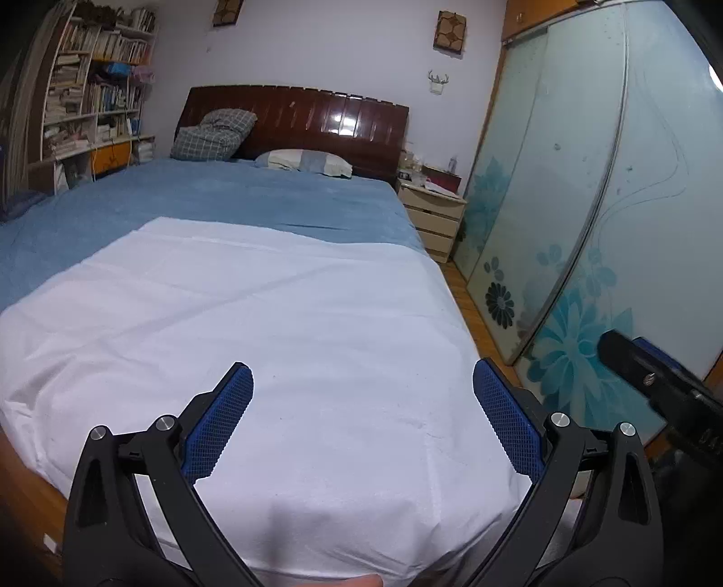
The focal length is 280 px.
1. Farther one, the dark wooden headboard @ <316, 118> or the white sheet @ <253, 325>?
The dark wooden headboard.
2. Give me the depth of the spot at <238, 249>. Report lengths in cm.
55.7 cm.
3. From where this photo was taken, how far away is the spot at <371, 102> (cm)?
174.2 cm.
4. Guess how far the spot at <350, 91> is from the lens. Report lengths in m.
1.736 m.
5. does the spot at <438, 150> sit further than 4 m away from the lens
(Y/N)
N.
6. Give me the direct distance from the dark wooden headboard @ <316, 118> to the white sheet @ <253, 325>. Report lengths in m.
2.015 m.
